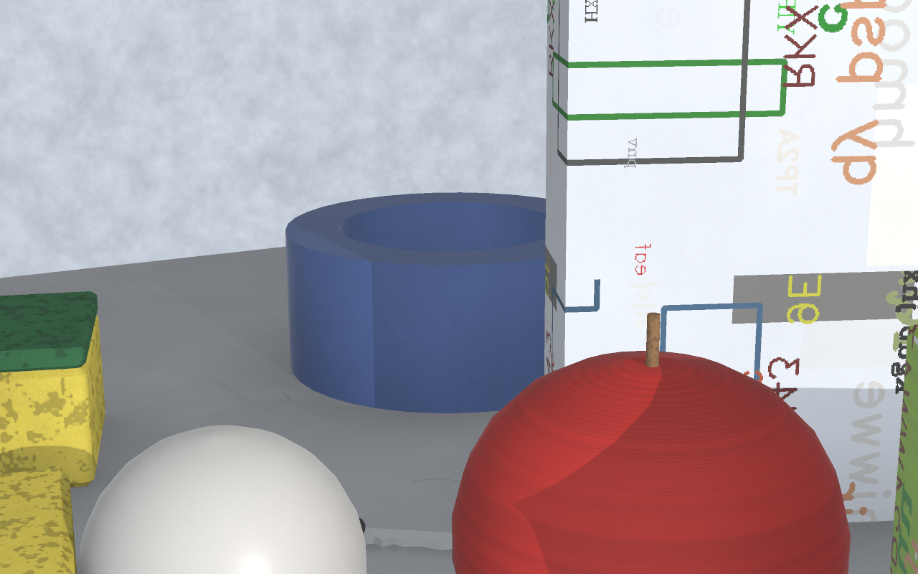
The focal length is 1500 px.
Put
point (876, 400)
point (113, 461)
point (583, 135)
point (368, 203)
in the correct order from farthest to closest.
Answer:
point (368, 203), point (113, 461), point (876, 400), point (583, 135)

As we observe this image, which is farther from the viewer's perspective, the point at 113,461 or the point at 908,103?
the point at 113,461

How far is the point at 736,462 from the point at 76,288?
413mm

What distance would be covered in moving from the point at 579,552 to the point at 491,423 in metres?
0.04

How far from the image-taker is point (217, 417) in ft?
1.54

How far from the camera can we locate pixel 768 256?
0.37 metres

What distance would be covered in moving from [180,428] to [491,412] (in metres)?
0.10

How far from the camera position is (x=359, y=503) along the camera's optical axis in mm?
403

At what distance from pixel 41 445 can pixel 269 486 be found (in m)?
0.15

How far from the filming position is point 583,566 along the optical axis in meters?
0.26

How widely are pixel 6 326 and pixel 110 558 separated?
163 millimetres

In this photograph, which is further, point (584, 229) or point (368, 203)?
point (368, 203)

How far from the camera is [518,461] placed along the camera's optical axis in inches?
10.82

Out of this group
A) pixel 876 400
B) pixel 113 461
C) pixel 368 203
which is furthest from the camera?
pixel 368 203

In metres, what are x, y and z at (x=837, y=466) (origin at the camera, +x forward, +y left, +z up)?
(0.383, -0.097, -0.046)

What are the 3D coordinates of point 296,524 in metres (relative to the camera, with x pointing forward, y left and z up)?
(0.280, 0.030, -0.044)

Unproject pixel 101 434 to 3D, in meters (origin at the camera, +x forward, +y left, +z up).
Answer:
(0.448, 0.107, -0.044)

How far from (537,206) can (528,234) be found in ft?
0.04

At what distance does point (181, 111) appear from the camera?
290.4cm

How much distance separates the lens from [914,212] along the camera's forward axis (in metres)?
0.37

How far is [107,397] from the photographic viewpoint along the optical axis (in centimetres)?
48.8

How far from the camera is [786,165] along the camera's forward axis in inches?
14.22
